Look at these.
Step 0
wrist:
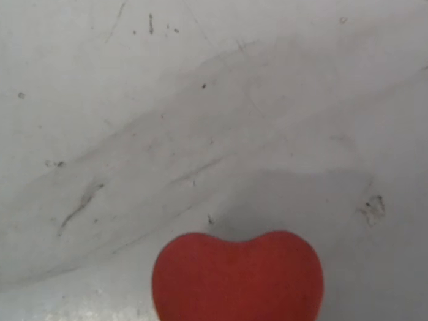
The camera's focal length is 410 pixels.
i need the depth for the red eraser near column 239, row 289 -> approximately 8.3 cm
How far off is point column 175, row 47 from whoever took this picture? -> approximately 11.9 cm
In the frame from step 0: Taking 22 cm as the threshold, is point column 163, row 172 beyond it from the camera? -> no
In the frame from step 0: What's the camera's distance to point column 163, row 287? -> approximately 8.8 cm
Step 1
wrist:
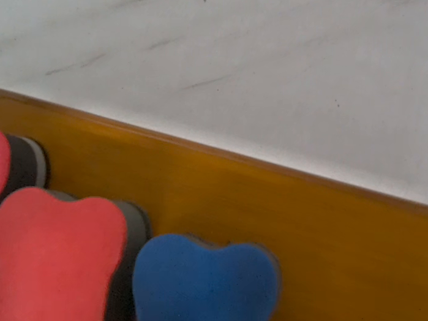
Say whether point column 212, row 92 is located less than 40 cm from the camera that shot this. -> yes
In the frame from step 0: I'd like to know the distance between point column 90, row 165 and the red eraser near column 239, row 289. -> approximately 6.3 cm
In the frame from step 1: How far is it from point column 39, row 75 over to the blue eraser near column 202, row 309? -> approximately 25.9 cm
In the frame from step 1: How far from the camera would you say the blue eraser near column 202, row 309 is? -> approximately 10.0 cm
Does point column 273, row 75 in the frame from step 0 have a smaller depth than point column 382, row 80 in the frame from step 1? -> yes
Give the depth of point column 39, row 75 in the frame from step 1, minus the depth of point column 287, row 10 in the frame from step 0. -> 19.6 cm
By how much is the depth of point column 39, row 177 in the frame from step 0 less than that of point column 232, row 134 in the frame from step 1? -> 14.8 cm
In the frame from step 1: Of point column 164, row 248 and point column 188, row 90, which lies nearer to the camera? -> point column 164, row 248
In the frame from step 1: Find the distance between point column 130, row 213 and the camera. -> approximately 11.6 cm
